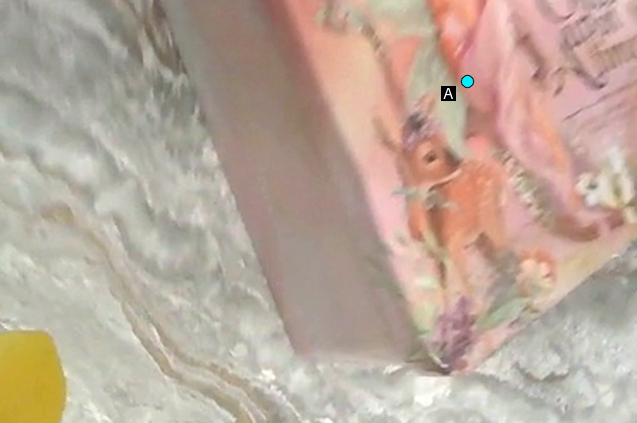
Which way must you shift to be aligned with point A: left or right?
right

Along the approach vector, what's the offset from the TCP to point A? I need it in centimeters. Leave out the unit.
15.5

